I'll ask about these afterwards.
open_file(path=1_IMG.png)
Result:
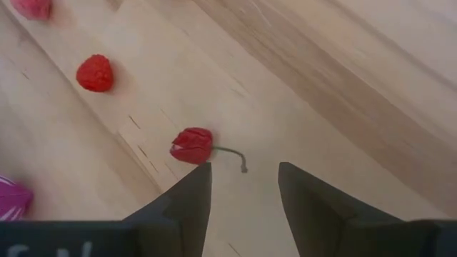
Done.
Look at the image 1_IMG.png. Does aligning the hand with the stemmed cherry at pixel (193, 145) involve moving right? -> no
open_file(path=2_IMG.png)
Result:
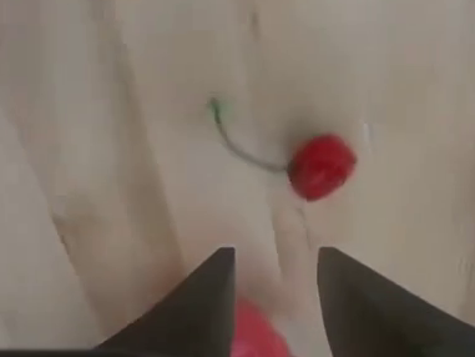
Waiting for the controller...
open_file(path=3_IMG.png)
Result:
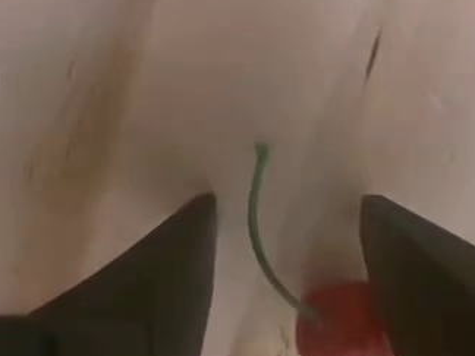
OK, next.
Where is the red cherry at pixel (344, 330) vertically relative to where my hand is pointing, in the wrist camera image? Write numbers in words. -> one inch down
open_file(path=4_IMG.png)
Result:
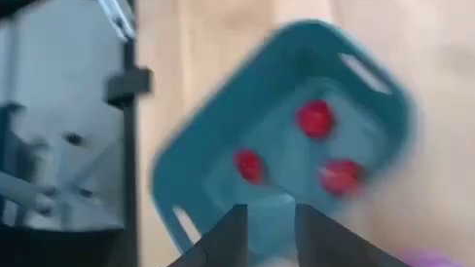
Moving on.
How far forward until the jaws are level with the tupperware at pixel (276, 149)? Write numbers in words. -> five inches
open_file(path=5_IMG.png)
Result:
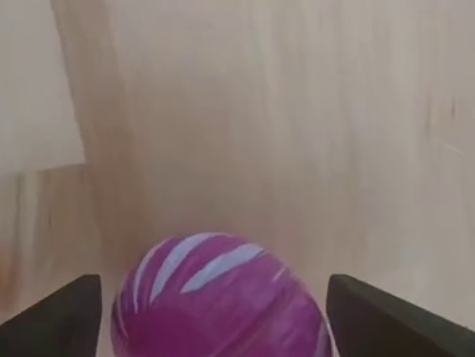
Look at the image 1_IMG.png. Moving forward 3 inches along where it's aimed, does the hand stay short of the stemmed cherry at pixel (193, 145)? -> no
